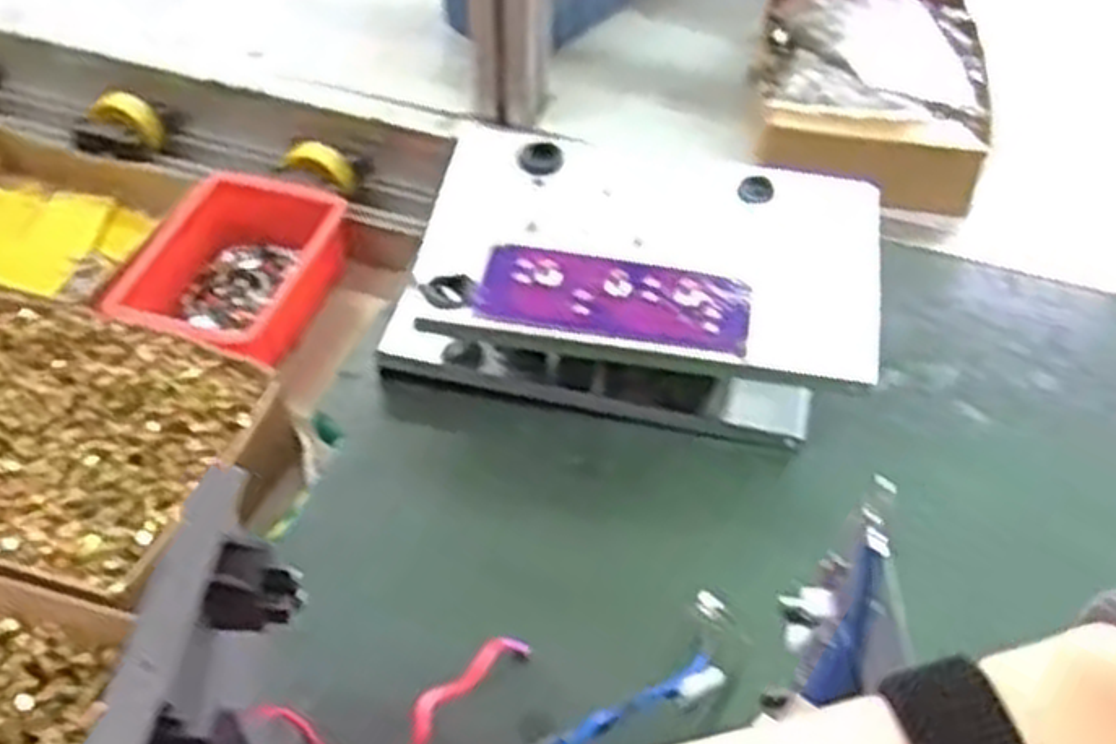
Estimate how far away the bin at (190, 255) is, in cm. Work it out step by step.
Edges: (99, 307), (347, 205)
Physical size ~ 17.3 cm
Size in the image = sqrt((347 - 99)**2 + (307 - 205)**2) = 268 px
Focal length ~ 1210 px
Depth = focal length * physical size / size in the image = 1210 * 17.3 / 268 = 78.1 cm
